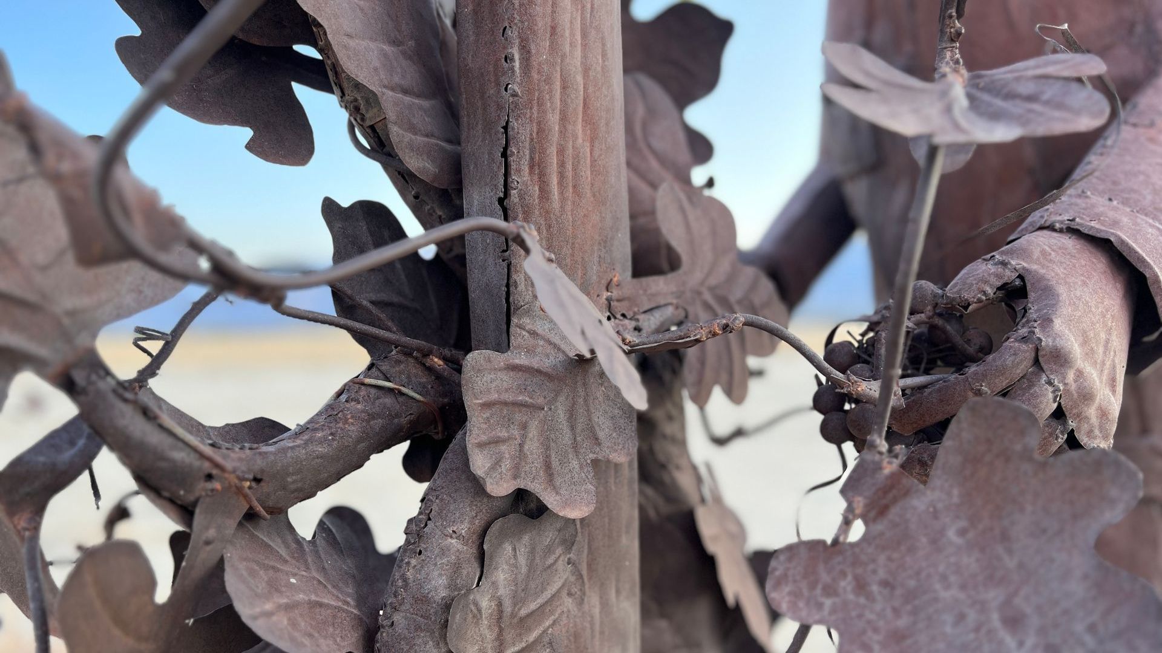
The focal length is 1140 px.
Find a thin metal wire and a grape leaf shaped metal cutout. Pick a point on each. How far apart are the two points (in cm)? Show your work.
Thin metal wire: at (904, 292), depth ~ 47.7 cm
Grape leaf shaped metal cutout: at (972, 100), depth ~ 48.4 cm
Offset across the image ~ 8.7 cm
Depth offset = 48.4 - 47.7 = 0.7 cm
Straight-line distance = sqrt(offset across the image**2 + depth offset**2) = sqrt(8.7**2 + 0.7**2) = 8.7 cm
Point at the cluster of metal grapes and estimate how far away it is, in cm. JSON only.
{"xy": [920, 360], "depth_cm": 67.9}
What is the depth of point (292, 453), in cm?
58.6
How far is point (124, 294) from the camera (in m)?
0.502
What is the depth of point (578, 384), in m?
0.627
